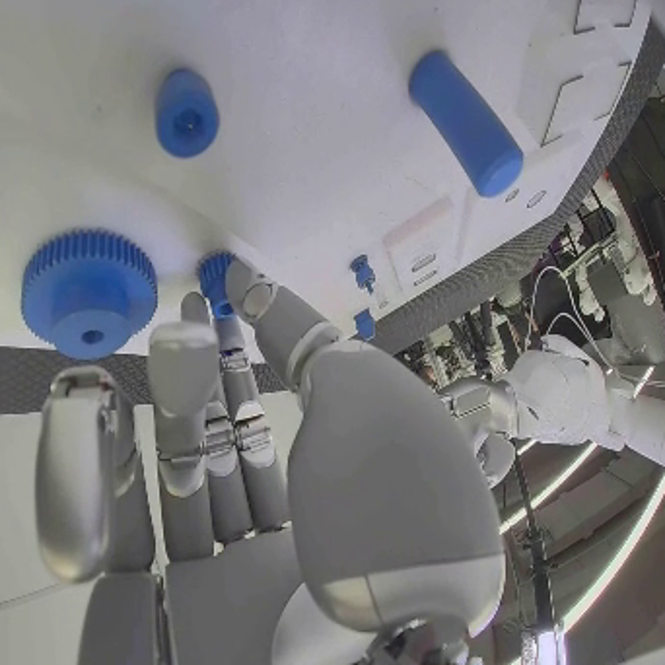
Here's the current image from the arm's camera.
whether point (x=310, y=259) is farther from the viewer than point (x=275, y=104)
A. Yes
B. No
A. Yes
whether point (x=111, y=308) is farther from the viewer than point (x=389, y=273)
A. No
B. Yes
A. No
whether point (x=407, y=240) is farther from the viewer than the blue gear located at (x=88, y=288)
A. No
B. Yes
B. Yes
